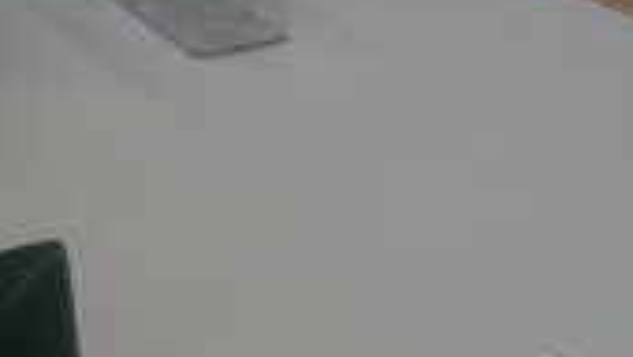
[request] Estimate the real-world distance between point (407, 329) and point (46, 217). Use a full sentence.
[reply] Between point (407, 329) and point (46, 217), the distance is 14.2 centimeters.
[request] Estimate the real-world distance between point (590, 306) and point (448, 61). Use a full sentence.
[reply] Between point (590, 306) and point (448, 61), the distance is 21.6 centimeters.
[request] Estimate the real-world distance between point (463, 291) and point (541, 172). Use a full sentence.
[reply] Between point (463, 291) and point (541, 172), the distance is 9.8 centimeters.
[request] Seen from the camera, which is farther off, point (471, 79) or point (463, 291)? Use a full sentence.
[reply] Of point (471, 79) and point (463, 291), the one sitting further away is point (471, 79).
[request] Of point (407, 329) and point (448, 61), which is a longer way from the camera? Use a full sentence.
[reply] Looking at point (407, 329) and point (448, 61), the one further back is point (448, 61).
